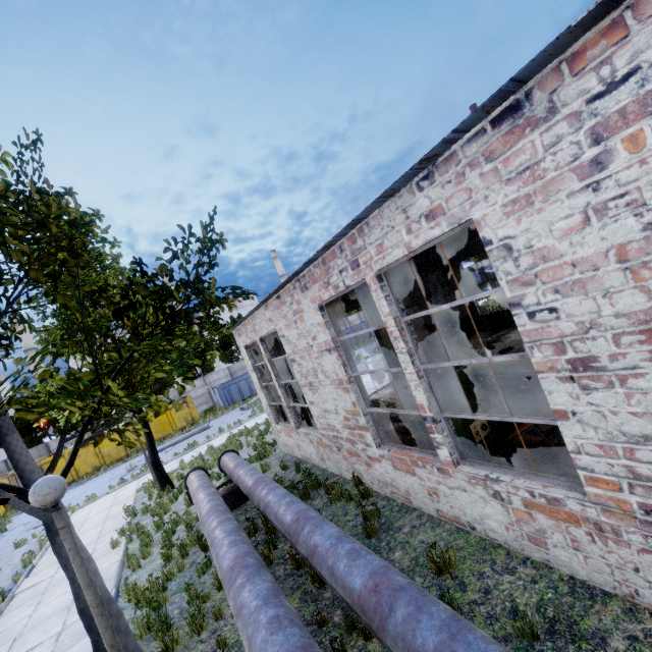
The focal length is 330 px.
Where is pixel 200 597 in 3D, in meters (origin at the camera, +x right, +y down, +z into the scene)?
(-2.28, 4.92, 5.91)

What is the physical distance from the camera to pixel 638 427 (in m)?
2.79

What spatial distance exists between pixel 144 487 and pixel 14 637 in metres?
6.95

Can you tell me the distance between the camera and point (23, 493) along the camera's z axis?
4.41m

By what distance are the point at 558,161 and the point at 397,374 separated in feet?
45.7

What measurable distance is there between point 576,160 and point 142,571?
1115cm

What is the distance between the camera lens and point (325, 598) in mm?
4953

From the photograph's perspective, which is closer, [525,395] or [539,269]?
[539,269]

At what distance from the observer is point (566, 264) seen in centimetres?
281

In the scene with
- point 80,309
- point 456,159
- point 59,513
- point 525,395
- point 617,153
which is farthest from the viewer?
point 525,395

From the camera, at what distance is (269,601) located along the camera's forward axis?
356 centimetres

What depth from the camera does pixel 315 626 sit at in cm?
457

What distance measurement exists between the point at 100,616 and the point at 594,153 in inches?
248

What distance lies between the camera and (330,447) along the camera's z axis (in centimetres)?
855

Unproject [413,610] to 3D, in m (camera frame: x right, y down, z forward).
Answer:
(0.75, 2.44, 2.79)

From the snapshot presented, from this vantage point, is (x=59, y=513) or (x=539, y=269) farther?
(x=59, y=513)

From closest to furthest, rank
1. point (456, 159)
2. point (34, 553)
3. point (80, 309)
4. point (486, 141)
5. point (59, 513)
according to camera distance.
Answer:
point (486, 141)
point (456, 159)
point (59, 513)
point (80, 309)
point (34, 553)

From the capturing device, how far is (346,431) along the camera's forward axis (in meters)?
7.43

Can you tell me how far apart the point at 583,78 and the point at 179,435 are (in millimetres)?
30089

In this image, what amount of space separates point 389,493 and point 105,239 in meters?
7.22

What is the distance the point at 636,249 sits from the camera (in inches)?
95.3

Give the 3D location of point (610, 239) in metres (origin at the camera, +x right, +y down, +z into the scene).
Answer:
(2.20, -0.67, 2.52)

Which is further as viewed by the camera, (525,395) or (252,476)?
(525,395)
